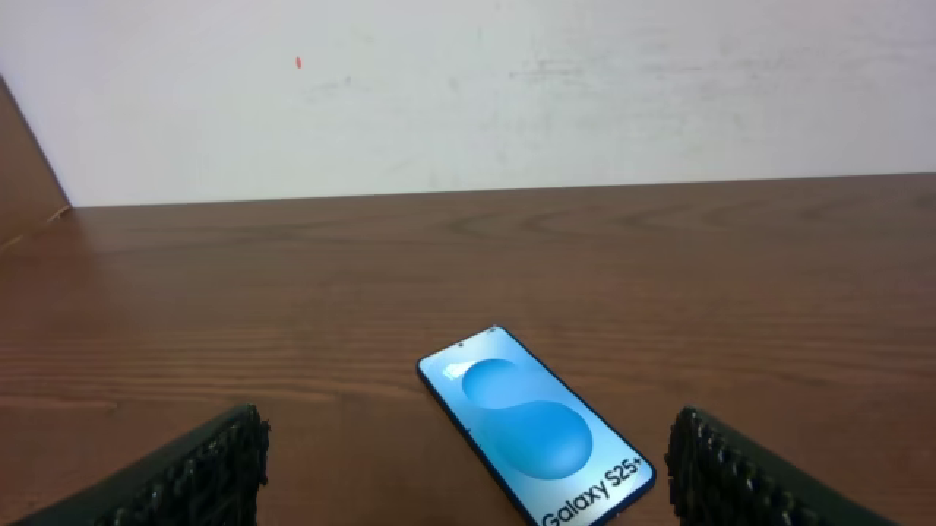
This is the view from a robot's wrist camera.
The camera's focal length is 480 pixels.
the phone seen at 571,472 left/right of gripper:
Right
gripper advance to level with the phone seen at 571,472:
4.5 inches
